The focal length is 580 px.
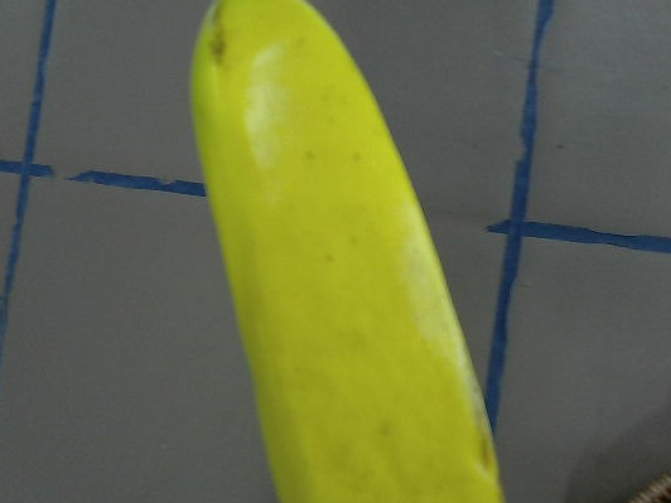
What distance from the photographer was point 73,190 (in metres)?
0.481

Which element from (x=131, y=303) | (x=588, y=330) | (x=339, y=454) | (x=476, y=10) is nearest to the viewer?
(x=339, y=454)

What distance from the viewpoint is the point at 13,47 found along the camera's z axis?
1.664 ft

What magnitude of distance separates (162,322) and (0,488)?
20.2cm

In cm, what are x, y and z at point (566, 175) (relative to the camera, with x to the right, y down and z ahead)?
(15.3, -5.0, 38.6)

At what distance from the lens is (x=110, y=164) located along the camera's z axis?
47.4 centimetres

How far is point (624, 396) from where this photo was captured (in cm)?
36.7

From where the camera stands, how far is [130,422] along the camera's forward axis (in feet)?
1.487

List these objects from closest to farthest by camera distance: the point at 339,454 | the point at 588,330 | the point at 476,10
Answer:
1. the point at 339,454
2. the point at 588,330
3. the point at 476,10

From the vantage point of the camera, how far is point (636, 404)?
0.365 m

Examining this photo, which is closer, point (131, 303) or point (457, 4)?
point (457, 4)

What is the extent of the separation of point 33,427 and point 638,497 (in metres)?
0.444

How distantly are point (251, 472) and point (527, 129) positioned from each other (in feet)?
1.025

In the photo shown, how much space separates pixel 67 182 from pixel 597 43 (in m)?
0.414

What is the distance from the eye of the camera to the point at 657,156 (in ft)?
1.225

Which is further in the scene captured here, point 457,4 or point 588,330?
point 457,4

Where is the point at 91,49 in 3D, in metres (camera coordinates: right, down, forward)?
(-0.202, -0.167, 0.487)

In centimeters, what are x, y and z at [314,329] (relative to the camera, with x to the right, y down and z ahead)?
(-0.5, 1.8, 13.5)

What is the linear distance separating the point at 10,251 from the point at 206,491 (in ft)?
0.846

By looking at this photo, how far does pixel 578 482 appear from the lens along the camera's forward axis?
1.212 feet

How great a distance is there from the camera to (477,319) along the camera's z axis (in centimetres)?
39.3

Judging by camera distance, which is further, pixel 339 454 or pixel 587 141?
pixel 587 141

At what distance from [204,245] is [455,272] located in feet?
0.624
